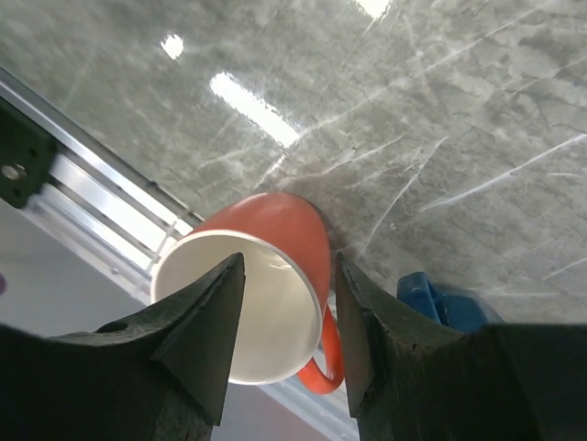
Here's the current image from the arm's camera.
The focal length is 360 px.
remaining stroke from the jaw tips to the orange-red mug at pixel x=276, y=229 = 0.022 meters.
